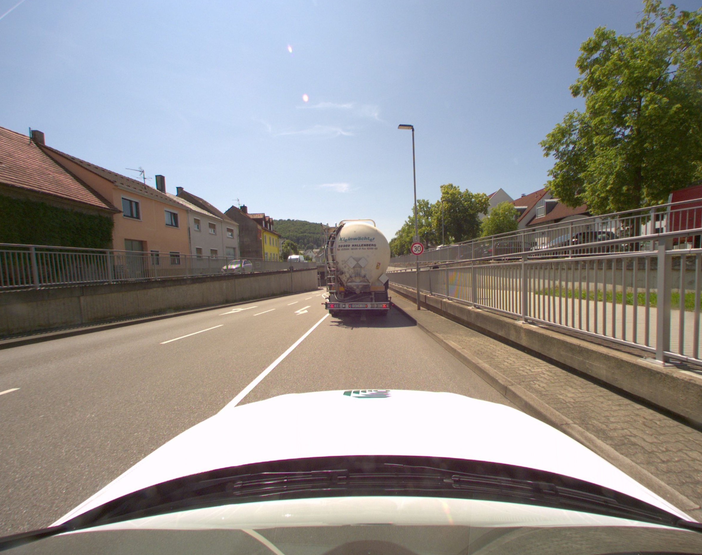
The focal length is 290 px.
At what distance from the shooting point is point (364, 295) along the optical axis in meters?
10.9

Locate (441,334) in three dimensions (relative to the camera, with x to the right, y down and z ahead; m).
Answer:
(2.31, 1.43, 7.16)

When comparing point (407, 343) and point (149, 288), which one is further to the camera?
point (149, 288)

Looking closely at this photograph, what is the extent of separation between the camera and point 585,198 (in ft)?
39.8

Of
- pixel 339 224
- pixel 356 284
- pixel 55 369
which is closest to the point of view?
pixel 55 369

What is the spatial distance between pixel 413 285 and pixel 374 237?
7400 mm

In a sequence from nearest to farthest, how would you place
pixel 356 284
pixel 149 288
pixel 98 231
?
pixel 356 284 → pixel 149 288 → pixel 98 231

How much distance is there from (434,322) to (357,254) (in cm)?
349

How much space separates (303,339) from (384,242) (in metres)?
4.77

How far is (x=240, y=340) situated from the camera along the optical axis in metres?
7.71

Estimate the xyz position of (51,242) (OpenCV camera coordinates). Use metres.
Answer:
(-15.60, -1.79, 15.75)

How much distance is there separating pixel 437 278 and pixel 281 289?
26.0 m

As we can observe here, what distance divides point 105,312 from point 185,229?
1956 cm

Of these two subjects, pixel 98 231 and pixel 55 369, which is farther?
pixel 98 231

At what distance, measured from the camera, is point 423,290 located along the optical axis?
548 inches

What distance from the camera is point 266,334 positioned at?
27.6 ft

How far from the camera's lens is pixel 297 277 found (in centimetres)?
4323

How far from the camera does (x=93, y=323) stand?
10782 millimetres

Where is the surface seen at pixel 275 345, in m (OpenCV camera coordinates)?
(-1.82, 1.63, 7.07)

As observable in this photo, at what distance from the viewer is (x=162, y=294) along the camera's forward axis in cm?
1433

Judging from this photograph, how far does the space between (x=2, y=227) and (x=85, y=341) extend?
10.7m

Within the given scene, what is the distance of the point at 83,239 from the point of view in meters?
17.7
